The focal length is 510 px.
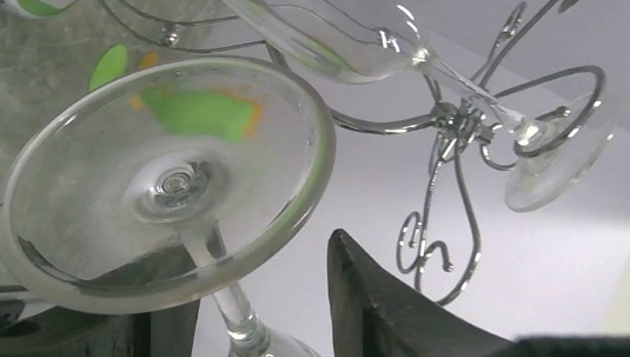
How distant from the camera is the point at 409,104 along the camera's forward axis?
0.95m

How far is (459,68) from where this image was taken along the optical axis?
0.98m

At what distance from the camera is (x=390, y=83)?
95.6 cm

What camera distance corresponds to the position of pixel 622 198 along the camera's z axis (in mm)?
1005

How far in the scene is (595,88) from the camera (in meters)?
0.22

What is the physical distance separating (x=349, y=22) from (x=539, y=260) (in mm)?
864

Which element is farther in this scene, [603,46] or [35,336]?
[603,46]

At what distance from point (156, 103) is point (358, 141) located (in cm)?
81.6

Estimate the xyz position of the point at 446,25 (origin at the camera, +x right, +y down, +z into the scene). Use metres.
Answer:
(0.241, -0.282, 0.946)

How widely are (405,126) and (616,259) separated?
2.758ft

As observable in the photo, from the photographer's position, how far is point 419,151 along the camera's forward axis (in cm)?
94.2

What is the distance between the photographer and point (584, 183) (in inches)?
39.19

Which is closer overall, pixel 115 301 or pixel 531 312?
pixel 115 301

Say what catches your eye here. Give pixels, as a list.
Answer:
- thin stem (229, 302)

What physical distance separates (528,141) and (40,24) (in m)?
0.36

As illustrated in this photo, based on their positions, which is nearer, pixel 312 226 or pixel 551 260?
pixel 312 226

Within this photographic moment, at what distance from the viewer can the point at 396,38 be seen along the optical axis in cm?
22.5

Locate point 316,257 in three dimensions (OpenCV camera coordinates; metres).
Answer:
(0.001, 0.135, 0.875)
